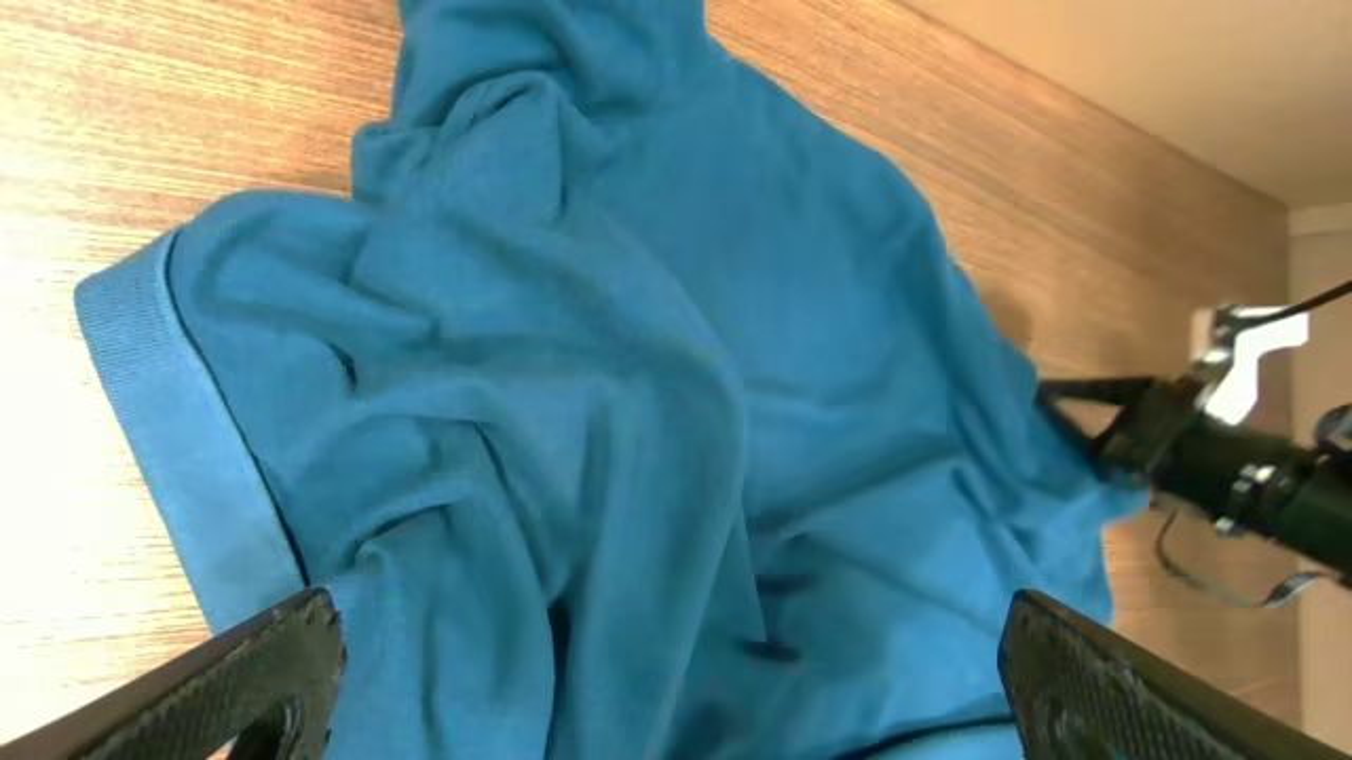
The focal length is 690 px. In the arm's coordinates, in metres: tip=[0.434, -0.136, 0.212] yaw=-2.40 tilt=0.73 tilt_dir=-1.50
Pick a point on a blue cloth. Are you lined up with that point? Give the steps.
Blue cloth: pixel (584, 393)
Going straight down, the gripper lands at: (425, 508)
Gap right in the picture ≈ 0.060 m
Gap up in the picture ≈ 0.047 m
Picture right, in the arm's axes = (cos(yaw), sin(yaw)) = (cos(-2.40), sin(-2.40)) = (-0.737, -0.675)
Picture up, in the arm's axes = (-sin(yaw), cos(yaw)) = (0.675, -0.737)
Move = gap right · picture right + gap up · picture up = 0.060 · (-0.737, -0.675) + 0.047 · (0.675, -0.737) = (-0.012, -0.075) m
Target = tip + move = (0.434, -0.136) + (-0.012, -0.075) = (0.422, -0.211) m
Length of the move = √((-0.012)² + (-0.075)²) = 0.076 m
Lined up (within 0.02 m)? 0.076 ≥ 0.02, so no
